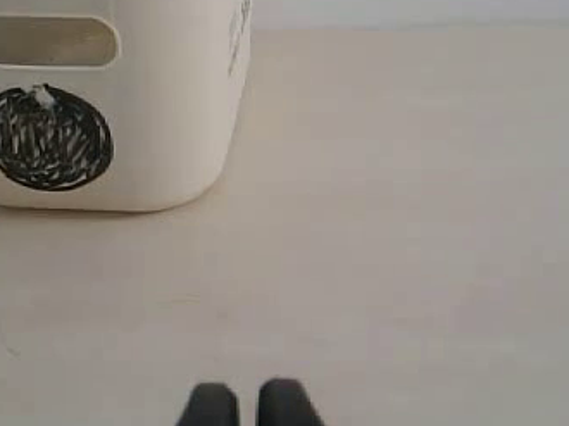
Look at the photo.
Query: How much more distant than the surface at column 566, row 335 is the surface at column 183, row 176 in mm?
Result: 71
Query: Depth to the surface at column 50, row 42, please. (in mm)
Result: 444
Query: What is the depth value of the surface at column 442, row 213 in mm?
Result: 468
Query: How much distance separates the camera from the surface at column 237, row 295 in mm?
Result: 414
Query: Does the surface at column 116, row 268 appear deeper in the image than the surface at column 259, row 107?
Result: no
